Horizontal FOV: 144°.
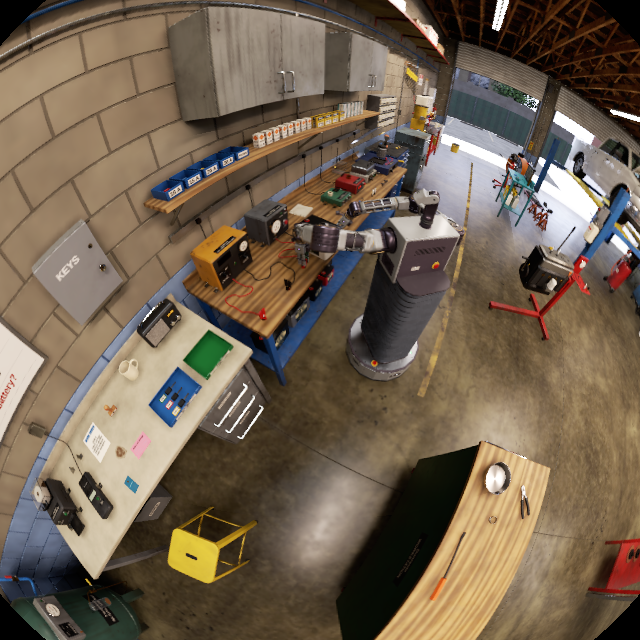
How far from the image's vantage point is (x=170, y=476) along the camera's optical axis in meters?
1.525

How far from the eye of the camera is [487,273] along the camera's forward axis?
2.853m

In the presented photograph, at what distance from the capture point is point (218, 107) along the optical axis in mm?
736

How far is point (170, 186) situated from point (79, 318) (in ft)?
2.471

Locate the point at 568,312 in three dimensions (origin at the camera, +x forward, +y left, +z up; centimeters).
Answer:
(252.9, -376.0, 11.3)

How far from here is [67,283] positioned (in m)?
0.661

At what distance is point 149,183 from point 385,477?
235.9 centimetres

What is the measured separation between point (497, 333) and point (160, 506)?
3577 mm

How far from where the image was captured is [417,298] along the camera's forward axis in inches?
48.67

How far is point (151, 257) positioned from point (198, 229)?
0.347m

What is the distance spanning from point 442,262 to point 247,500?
2045mm

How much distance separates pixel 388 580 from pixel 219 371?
138.2cm

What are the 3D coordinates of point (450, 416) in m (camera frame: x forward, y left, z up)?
(1.857, -1.110, -0.820)

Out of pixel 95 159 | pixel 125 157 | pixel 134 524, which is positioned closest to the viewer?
pixel 95 159

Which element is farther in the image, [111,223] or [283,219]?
[283,219]

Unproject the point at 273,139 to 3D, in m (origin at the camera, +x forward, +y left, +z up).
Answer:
(1.301, 0.293, 1.137)

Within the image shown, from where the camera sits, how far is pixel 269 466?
1.652 m

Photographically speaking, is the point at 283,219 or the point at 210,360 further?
the point at 283,219

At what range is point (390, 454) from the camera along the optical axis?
1707 mm

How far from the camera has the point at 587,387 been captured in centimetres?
186.1

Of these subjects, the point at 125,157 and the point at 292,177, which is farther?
the point at 292,177

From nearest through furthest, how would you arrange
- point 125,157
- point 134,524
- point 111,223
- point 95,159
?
point 95,159, point 125,157, point 111,223, point 134,524

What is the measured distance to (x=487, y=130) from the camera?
11618 mm
